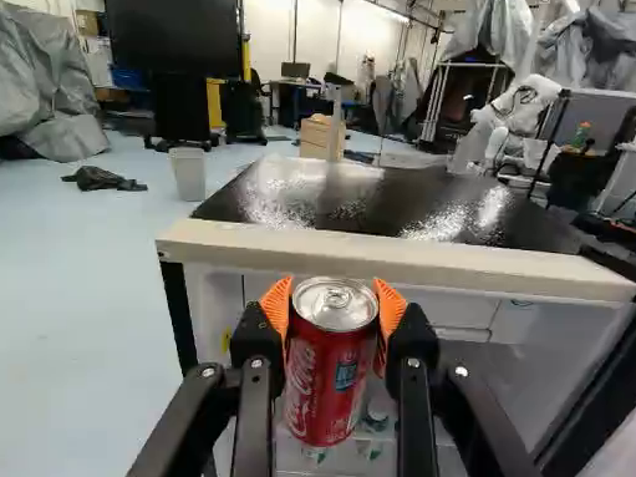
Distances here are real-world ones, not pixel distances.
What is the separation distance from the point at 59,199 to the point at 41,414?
2035 millimetres

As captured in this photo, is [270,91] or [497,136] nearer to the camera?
[497,136]

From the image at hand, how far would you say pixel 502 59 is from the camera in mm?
4181

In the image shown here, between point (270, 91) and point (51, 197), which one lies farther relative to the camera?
point (270, 91)

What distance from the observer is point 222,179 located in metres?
3.136

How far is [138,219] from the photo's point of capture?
84.55 inches

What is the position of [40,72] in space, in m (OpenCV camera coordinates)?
(-2.816, -1.684, 3.146)

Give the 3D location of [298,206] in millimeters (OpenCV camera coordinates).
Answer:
(-23, -38, 359)

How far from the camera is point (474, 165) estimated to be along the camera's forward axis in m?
2.198

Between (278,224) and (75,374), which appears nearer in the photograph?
(278,224)

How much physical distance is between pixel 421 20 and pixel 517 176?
23.455 ft

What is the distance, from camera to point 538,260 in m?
0.273

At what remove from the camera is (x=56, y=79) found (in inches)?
128.41

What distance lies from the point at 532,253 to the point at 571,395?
0.581ft

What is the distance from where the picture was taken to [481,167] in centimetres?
216.7

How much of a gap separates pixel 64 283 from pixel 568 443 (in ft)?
6.150

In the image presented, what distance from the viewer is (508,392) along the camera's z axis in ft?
1.361

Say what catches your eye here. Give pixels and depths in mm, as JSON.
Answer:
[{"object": "red can", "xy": [330, 366], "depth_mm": 142}]
